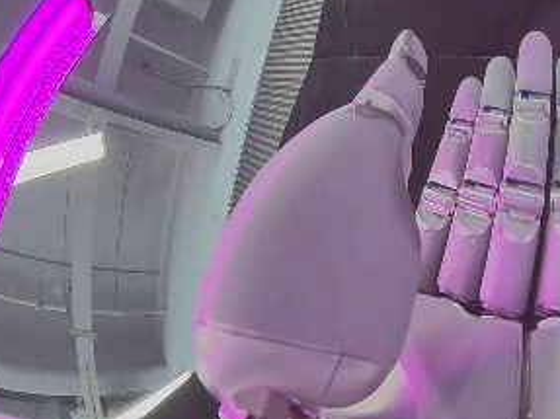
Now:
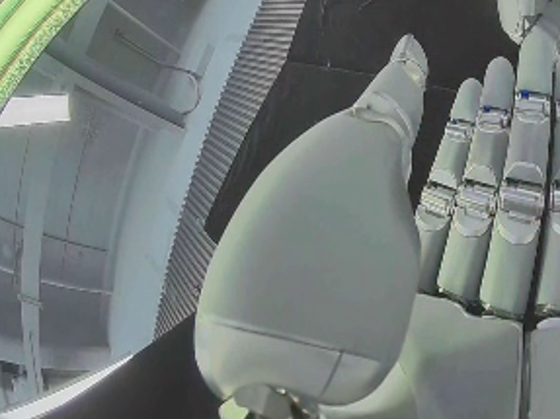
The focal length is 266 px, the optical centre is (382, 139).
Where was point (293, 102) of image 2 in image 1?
[325, 98]
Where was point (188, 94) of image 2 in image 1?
[220, 110]
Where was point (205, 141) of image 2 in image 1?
[242, 152]
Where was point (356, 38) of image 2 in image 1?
[382, 20]
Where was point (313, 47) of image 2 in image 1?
[339, 39]
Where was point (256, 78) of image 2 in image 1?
[285, 81]
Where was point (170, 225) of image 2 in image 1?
[216, 240]
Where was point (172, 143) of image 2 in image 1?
[211, 159]
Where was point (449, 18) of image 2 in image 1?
out of view
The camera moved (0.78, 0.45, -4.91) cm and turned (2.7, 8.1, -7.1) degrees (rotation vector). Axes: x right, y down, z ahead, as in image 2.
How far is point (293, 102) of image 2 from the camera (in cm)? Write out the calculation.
Same point in image 1: (325, 98)
Lens distortion: too large to triangulate
Depth ~ 111.4 cm
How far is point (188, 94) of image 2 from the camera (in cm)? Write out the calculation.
Same point in image 1: (220, 110)
Lens distortion: too large to triangulate
Depth ~ 156.3 cm
